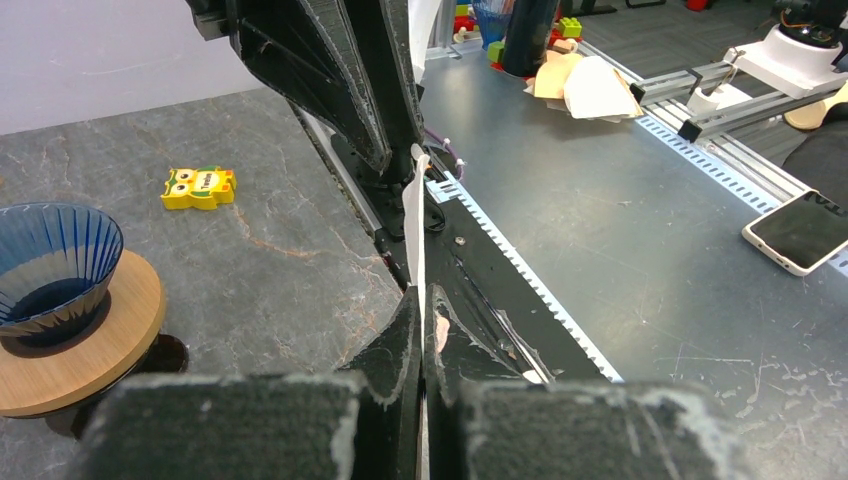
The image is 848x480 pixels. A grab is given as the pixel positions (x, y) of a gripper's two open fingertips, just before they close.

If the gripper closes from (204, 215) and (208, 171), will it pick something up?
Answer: Yes

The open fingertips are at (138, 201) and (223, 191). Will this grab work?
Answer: No

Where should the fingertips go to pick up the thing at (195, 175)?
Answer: [[197, 218], [222, 166]]

